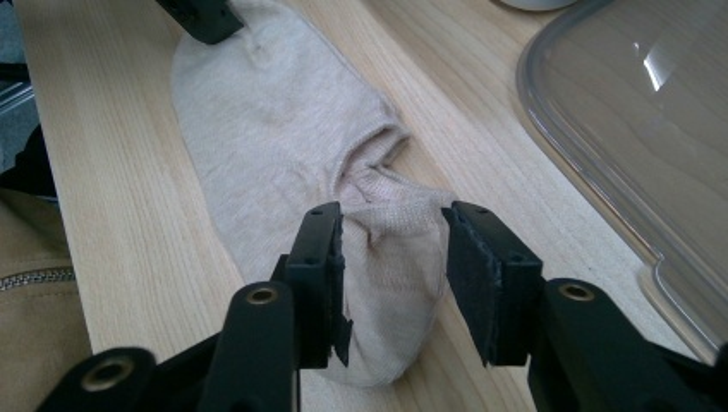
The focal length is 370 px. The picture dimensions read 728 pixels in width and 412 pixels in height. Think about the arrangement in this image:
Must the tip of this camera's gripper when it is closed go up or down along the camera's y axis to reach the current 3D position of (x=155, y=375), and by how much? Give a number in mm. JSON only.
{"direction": "down", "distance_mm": 18}

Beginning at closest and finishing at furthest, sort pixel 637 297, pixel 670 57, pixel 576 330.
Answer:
pixel 576 330 → pixel 637 297 → pixel 670 57

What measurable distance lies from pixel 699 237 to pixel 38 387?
0.269 m

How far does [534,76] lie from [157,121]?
0.575 ft

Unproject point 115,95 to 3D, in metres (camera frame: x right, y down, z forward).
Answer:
(-0.130, -0.058, 0.194)

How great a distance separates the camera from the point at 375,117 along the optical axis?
153 millimetres

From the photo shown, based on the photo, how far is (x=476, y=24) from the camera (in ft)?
0.554

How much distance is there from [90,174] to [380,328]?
0.532 feet

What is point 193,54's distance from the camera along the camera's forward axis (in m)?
0.193

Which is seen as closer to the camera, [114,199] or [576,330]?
[576,330]

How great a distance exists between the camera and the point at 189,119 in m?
0.180

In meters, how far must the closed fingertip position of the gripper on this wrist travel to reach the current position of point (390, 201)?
0.018

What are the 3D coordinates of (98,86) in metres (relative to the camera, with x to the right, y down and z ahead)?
(-0.142, -0.064, 0.198)

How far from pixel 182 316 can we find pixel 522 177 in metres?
0.144

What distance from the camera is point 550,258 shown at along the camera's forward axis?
0.132 m

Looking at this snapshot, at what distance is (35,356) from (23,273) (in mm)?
43

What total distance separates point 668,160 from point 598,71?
4.4 centimetres

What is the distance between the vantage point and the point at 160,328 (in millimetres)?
149

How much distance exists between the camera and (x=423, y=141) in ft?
0.509

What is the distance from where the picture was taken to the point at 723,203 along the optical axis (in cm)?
12.8

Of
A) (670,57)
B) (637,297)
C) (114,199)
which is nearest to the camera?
(637,297)

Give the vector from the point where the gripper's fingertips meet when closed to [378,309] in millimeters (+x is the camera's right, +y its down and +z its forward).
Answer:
(-4, 26, 4)

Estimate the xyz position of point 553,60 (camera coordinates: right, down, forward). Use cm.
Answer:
(7.9, -6.0, 15.3)

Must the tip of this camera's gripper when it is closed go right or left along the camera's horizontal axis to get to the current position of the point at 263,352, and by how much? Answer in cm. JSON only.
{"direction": "left", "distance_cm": 2.3}

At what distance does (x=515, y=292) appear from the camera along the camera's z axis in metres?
0.069

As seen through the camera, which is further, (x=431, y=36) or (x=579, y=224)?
(x=431, y=36)

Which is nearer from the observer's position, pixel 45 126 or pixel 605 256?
pixel 605 256
